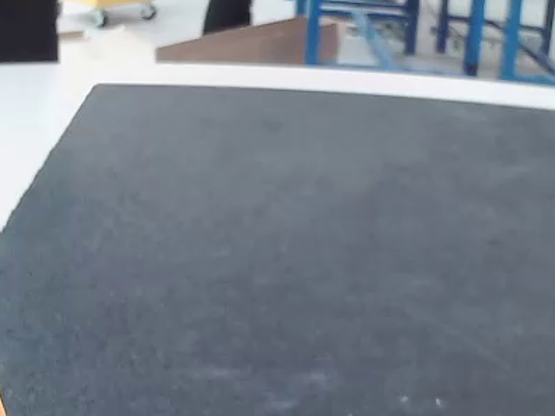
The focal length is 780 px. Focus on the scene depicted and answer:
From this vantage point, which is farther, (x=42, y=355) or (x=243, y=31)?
(x=243, y=31)

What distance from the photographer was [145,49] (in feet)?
12.898

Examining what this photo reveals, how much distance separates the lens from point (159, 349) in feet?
1.503

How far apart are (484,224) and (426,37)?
4049mm

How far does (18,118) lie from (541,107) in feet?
2.230

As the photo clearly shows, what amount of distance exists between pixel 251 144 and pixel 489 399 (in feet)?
1.388

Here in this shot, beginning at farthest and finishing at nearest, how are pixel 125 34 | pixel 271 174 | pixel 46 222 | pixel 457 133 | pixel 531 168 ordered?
pixel 125 34
pixel 457 133
pixel 531 168
pixel 271 174
pixel 46 222

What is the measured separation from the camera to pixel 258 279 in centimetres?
54.2

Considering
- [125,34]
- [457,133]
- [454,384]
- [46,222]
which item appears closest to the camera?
[454,384]

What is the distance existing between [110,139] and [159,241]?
0.760ft

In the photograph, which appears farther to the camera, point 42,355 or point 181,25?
point 181,25

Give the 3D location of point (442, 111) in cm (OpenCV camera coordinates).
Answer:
(20.2, -12.0, 93.1)

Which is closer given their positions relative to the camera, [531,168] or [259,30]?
[531,168]

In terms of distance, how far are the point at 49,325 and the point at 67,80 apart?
583 millimetres

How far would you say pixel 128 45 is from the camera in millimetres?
3985

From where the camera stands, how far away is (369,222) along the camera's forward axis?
63.7 cm

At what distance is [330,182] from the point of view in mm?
705

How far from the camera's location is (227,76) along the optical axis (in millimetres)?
1019

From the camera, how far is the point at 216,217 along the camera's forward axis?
62.7 centimetres

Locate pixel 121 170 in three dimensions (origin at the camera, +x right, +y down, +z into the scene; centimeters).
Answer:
(-14.5, -3.6, 70.7)

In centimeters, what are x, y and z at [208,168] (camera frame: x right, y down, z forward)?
(-6.5, -3.7, 72.0)

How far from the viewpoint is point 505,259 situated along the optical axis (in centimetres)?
58.9

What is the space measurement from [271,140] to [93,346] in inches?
15.34
